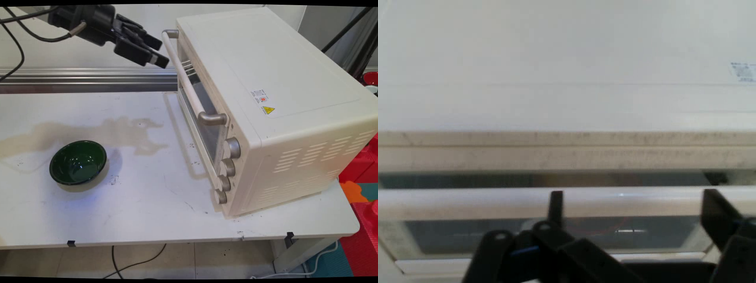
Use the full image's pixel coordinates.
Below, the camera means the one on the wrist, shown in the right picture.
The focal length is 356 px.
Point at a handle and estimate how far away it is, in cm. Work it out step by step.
Location: (466, 202)
Endpoints: (540, 188), (540, 216)
Size in pixels = 216 - 188 = 28 px
Real size ~ 2.1 cm
Depth = focal length * real size / size in pixels = 356 * 2.1 / 28 = 26.7 cm
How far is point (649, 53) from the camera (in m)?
0.349
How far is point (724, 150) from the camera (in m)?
0.303
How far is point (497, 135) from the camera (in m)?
0.276
